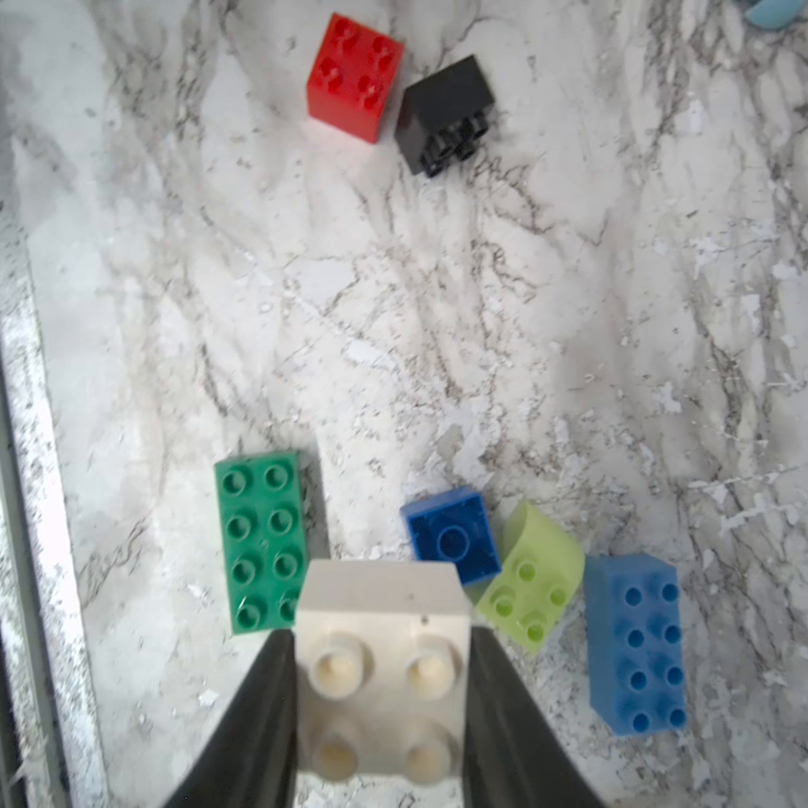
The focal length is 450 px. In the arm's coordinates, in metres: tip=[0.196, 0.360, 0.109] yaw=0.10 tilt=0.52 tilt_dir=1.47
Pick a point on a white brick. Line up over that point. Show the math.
White brick: pixel (384, 670)
Spot straight below the gripper: (371, 659)
Error right in the image ≈ 0.001 m
Error up in the image ≈ 0.006 m, after correcting for the viewing angle (in raw pixels, the point is below the landing spot)
Image right, in the arm's axes = (cos(yaw), sin(yaw)) = (cos(0.10), sin(0.10)) = (0.995, 0.100)
Image up, in the arm's axes = (-sin(yaw), cos(yaw)) = (-0.100, 0.995)
Move = error right · image right + error up · image up = 0.001 · (0.995, 0.100) + 0.006 · (-0.100, 0.995) = (0.000, 0.006) m
Target = tip + move = (0.196, 0.360) + (0.000, 0.006) = (0.196, 0.366) m
Length of the move = √(0.000² + 0.006²) = 0.006 m
Already lined up (within 0.02 m)? 0.006 < 0.02, so yes
